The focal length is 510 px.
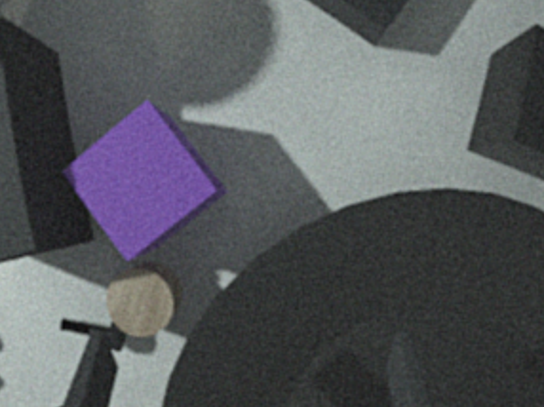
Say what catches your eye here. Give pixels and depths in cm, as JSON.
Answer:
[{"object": "bolt", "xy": [86, 328], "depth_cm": 20.6}, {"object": "block", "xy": [143, 181], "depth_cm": 17.4}, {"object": "cylinder", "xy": [145, 299], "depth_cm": 19.4}, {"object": "plate", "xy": [485, 352], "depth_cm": 20.9}]

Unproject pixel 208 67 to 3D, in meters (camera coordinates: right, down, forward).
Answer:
(-0.027, -0.059, 0.213)

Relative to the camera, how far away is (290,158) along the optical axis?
213 millimetres

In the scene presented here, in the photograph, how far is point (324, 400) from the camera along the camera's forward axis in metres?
0.21

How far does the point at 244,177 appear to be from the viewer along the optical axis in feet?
0.70

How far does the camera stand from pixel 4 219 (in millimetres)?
159

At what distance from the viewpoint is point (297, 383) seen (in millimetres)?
210

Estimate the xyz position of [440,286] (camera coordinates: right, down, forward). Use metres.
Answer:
(0.071, 0.035, 0.206)

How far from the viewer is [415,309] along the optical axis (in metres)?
0.21

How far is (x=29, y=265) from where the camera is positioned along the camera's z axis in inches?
8.48

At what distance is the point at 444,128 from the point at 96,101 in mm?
154

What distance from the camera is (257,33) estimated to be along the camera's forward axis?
8.39 inches
